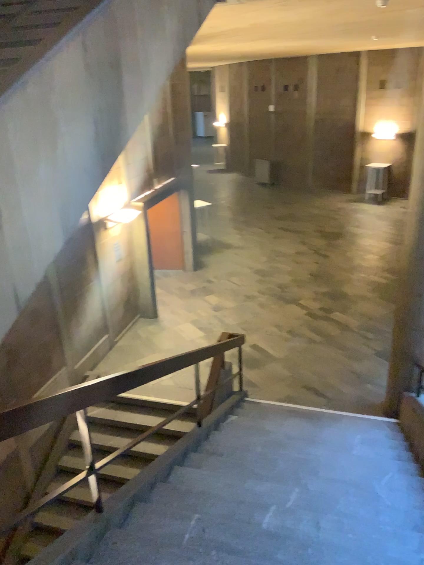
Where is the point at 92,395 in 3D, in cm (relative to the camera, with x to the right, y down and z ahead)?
(-62, 62, 245)

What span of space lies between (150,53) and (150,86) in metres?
0.21

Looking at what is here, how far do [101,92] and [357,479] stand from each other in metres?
3.31

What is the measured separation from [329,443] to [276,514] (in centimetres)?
169

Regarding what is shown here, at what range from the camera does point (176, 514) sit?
112 inches

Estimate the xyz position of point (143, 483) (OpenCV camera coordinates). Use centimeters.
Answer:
(-44, 135, 306)

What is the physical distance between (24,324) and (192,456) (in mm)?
2239

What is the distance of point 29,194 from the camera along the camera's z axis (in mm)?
2111

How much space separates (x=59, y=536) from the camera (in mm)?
2289

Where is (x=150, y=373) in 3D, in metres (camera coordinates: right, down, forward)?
(-0.39, 0.61, 2.98)

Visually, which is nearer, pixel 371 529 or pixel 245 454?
pixel 371 529

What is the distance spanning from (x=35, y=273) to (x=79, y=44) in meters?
1.23

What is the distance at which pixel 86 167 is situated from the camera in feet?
8.52

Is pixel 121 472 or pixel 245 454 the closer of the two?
pixel 121 472

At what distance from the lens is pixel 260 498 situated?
314 cm

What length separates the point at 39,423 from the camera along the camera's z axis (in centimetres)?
198

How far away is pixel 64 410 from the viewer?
2156 millimetres

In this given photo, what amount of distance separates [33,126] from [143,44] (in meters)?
1.35

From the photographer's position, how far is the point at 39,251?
2219mm

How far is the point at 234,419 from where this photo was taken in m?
4.91
